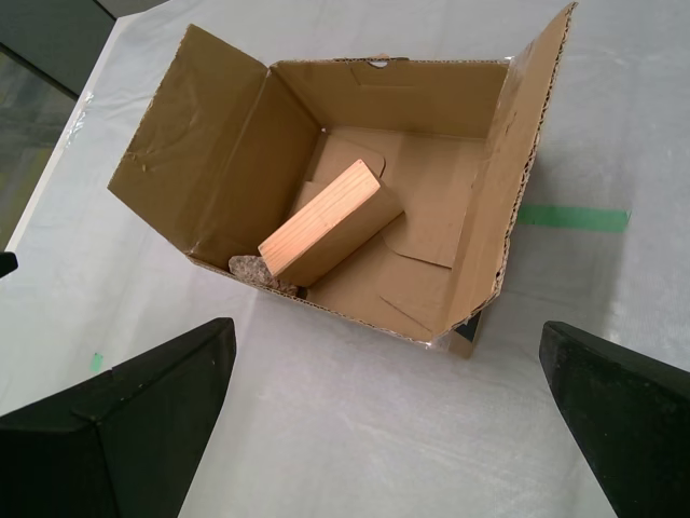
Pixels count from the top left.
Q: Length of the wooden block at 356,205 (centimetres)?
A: 12.1cm
